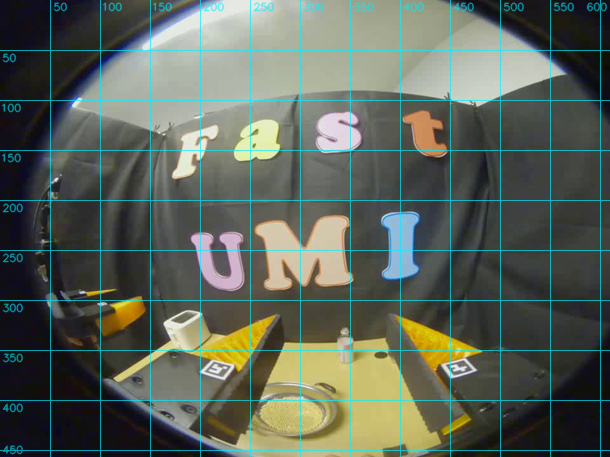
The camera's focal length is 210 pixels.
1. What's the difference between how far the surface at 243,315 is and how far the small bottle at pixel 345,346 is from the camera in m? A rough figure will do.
0.21
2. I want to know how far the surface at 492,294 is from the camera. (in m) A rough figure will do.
0.58
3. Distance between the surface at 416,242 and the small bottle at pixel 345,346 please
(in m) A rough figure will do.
0.53
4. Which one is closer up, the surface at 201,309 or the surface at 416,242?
surface at 416,242
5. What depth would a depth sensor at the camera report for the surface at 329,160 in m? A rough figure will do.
0.71
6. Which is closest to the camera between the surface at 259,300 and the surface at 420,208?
surface at 420,208
